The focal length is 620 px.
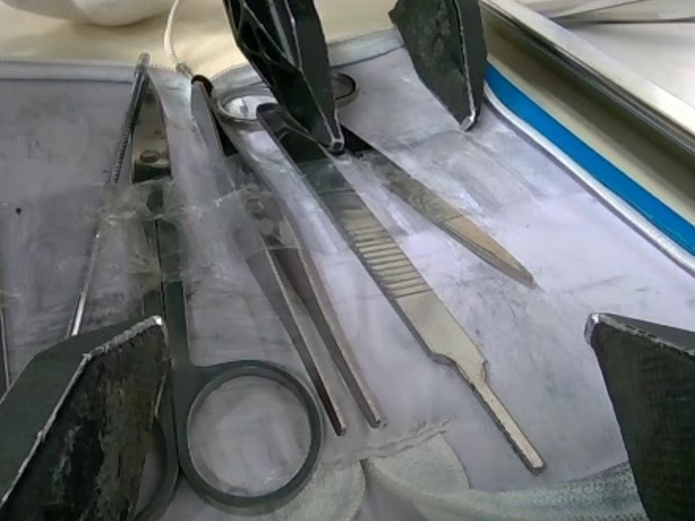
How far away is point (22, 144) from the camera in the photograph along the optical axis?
0.16 metres

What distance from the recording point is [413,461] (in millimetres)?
98

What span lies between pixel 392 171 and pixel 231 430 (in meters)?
0.08

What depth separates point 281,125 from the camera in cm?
17.3

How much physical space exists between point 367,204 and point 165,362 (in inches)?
2.59

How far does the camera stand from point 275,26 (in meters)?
0.15

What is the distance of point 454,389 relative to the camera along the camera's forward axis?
111 mm

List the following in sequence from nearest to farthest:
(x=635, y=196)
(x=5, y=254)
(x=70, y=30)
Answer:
(x=5, y=254) → (x=635, y=196) → (x=70, y=30)

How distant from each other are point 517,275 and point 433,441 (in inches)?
1.83

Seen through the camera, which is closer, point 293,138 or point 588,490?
point 588,490

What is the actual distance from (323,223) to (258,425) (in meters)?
0.06

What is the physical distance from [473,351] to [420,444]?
2.3cm

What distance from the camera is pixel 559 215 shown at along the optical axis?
150 millimetres

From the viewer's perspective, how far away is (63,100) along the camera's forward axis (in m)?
0.18

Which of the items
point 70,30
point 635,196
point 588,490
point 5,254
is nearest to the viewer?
point 588,490

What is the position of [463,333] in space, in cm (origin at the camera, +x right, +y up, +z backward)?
(2.2, -1.4, -12.0)

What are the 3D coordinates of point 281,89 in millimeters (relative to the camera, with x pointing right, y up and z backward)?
(-17, 43, -158)

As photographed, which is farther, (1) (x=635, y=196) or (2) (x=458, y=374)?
(1) (x=635, y=196)

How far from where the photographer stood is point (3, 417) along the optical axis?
65 mm

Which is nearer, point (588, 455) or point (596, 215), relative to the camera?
point (588, 455)

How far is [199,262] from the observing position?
129 mm

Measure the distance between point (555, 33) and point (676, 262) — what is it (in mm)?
98

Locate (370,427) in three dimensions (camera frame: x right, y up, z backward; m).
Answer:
(0.004, -0.028, -0.104)
